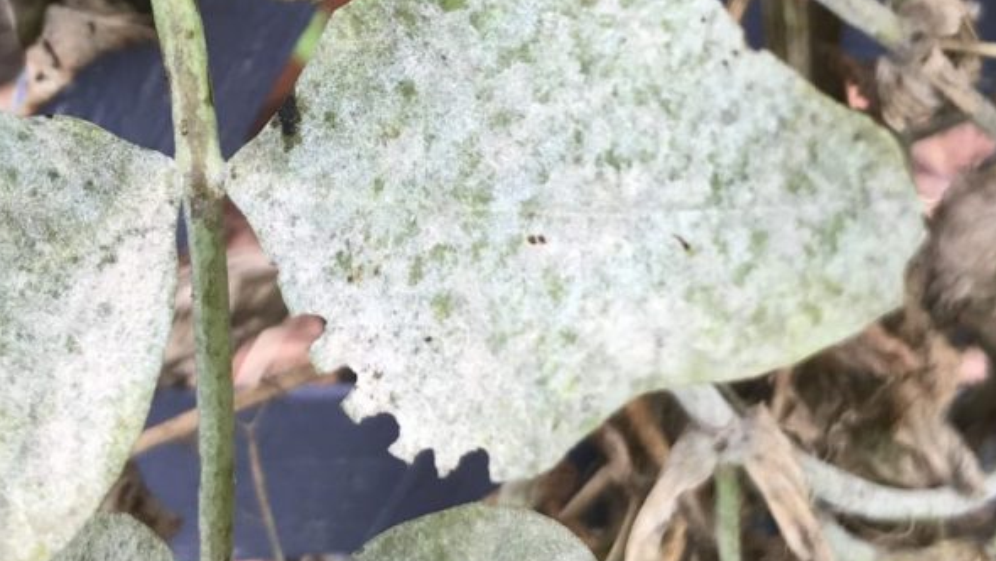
(1) Estimate the camera's range to the green stem located at (189, 157). (in inches)
Solution: 7 inches
(2) How far away does the green leaf located at (562, 196) sit from the point where this was shot, in inches?
Solution: 7 inches
